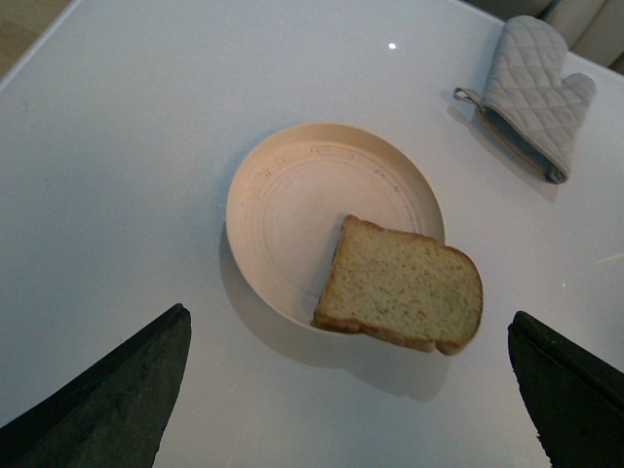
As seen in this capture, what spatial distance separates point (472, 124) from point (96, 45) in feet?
1.497

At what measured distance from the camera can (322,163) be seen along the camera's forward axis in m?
0.416

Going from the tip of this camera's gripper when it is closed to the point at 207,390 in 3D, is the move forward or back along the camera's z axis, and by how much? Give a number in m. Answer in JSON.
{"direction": "forward", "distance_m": 0.208}

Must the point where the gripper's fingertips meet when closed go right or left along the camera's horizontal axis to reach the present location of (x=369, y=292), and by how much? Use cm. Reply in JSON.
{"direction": "right", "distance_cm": 4.0}

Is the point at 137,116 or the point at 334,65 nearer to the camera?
the point at 137,116

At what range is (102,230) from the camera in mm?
345

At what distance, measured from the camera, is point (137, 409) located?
76 millimetres

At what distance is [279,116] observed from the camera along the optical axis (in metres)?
0.437

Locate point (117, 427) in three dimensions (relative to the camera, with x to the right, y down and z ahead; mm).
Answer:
(-35, 34, 70)

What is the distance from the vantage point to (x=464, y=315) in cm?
32.8

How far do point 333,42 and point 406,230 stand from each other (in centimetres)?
27.9

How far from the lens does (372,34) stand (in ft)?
1.744

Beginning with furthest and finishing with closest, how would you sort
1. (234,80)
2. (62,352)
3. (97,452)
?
(234,80)
(62,352)
(97,452)

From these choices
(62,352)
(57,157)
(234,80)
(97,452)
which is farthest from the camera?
(234,80)

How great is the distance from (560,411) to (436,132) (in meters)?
0.445

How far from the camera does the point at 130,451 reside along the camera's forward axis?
75 millimetres

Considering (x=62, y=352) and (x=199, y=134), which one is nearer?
(x=62, y=352)

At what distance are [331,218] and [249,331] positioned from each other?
13.7cm

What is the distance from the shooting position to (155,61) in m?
0.433

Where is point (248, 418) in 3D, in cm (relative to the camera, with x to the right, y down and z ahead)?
(-5.0, 14.3, 30.9)

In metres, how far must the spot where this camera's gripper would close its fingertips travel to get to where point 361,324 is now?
0.222

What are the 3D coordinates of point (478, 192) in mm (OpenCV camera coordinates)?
(196, -55, 456)

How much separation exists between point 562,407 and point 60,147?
1.408 ft

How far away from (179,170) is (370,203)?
0.196 meters

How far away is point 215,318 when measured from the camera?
331 millimetres

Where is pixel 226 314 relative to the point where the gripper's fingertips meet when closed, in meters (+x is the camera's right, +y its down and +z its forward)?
(-0.082, 0.043, 0.232)
